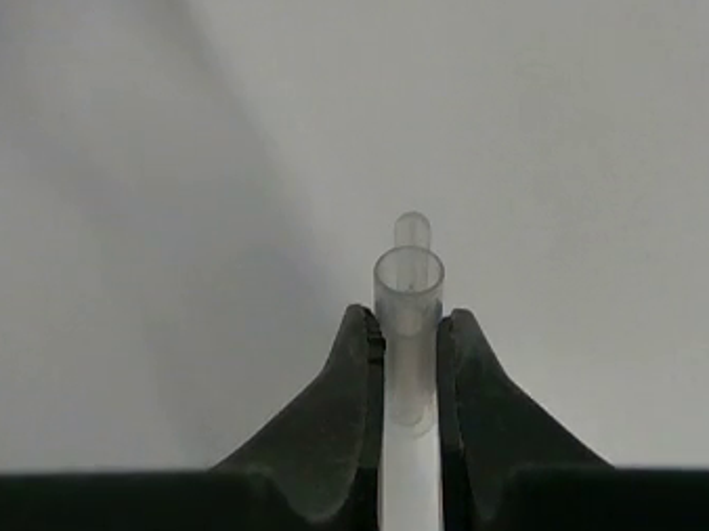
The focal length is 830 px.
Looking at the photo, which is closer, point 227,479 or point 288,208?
point 227,479

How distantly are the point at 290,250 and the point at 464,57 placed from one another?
121 mm

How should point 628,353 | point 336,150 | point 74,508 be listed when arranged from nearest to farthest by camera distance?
1. point 74,508
2. point 628,353
3. point 336,150

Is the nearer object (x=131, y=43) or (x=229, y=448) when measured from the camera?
(x=229, y=448)

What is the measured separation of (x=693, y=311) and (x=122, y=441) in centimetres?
25.1

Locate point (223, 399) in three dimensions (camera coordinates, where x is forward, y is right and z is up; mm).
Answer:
(359, -55, -56)

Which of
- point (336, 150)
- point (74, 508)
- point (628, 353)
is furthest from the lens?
point (336, 150)

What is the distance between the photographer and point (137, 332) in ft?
1.20

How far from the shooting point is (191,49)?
1.273ft

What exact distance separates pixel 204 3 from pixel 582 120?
187 millimetres

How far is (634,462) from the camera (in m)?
0.35

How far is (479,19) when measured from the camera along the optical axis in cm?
38.4

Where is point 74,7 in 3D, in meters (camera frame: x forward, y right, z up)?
(0.394, -0.133, 0.123)

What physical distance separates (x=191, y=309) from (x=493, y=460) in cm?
29.6

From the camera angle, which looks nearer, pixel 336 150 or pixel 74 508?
pixel 74 508

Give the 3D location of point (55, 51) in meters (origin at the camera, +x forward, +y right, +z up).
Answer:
(0.391, -0.139, 0.101)

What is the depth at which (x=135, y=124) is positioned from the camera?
1.255 feet

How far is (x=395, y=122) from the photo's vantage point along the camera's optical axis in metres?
0.38

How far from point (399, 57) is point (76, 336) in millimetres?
190

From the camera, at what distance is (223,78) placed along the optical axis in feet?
1.26

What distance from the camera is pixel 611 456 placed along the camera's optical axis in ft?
1.14

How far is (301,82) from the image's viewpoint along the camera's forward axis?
0.38m

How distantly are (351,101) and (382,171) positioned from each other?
37 millimetres
